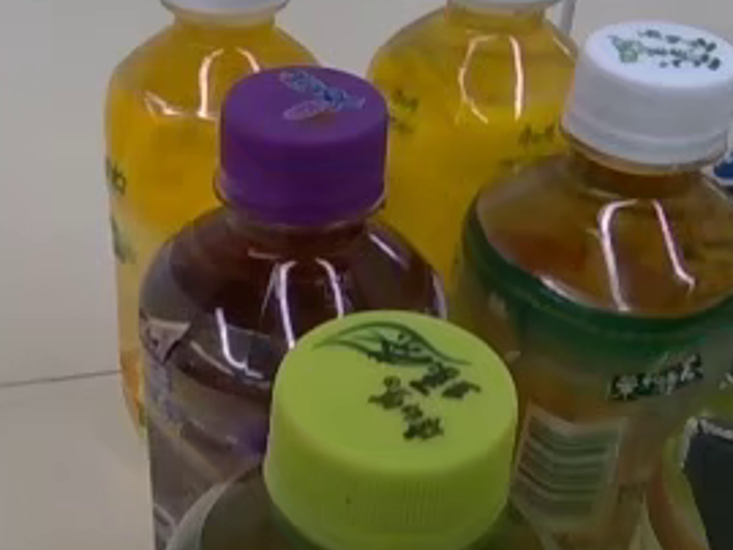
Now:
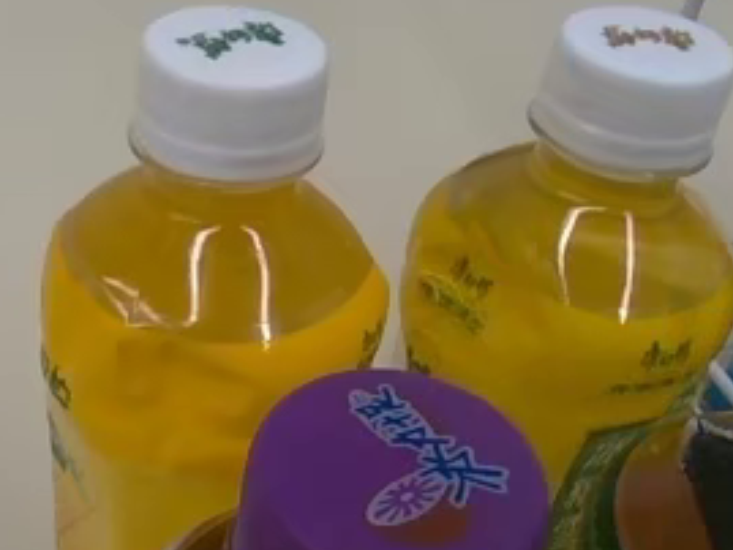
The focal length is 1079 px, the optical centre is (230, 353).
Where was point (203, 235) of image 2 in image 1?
[210, 58]
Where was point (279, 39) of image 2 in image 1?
out of view
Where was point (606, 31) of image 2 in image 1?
out of view
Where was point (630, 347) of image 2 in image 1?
[511, 131]
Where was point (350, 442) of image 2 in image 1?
[277, 89]
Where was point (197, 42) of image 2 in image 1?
out of view
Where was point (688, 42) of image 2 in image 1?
out of view
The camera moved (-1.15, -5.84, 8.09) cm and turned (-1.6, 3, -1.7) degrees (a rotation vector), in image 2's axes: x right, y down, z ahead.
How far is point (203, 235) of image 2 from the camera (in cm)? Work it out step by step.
In image 1: (210, 58)
Lens distortion: small
Corrected for the turn = (210, 58) rotated by (1.6, -3, 1.7) degrees = (162, 23)
Shift in y = 23 − 235 = -212 px
Pixels from centre = 23 − 353 = -330 px
Depth = (focal length × move down − pixels from centre × move ahead) ÷ shift = (1079 × (-5.84) − (-330) × 8.09) ÷ (-212) = (-6301.36 − (-2669.7)) ÷ (-212) = -3631.66 ÷ (-212) = 17.1 cm
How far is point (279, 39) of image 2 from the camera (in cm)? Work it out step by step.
In image 1: out of view, so can't triangulate
Depth by eye ≈ 16.5 cm
